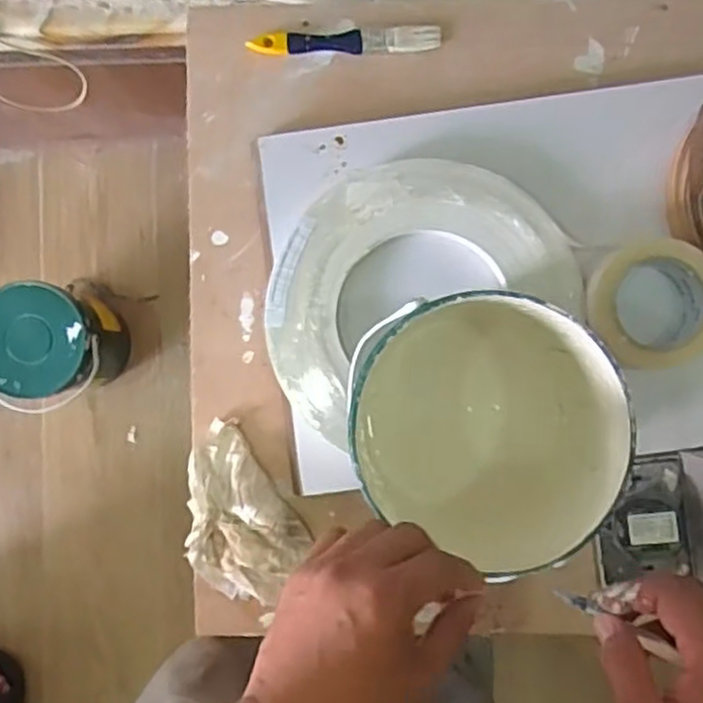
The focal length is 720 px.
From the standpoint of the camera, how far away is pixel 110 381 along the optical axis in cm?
124.8

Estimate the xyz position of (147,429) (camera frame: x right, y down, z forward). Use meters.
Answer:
(-0.356, 0.135, 1.248)

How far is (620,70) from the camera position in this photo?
0.682m

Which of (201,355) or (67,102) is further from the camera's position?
(67,102)

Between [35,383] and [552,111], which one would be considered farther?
[35,383]

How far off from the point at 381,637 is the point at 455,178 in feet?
1.401

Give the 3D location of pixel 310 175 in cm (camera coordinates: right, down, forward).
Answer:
(-3.8, -16.4, 67.0)

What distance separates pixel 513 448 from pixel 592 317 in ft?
0.434

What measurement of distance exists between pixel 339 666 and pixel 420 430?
29.4cm

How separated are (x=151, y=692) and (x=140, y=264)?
29.97 inches

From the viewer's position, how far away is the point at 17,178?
125.9cm

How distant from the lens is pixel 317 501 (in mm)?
688

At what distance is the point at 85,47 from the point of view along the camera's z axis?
0.841m

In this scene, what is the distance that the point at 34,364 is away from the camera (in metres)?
1.053

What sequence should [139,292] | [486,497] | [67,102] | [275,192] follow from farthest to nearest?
[139,292], [67,102], [275,192], [486,497]

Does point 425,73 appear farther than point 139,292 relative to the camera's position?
No

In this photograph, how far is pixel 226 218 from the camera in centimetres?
69.7

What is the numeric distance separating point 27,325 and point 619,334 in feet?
2.730

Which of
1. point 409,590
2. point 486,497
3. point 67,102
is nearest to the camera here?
point 409,590

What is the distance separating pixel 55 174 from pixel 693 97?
1046mm

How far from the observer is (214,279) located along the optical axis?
696mm

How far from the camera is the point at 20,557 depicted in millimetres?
1265

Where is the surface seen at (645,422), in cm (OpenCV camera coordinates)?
(27.3, 6.6, 66.7)
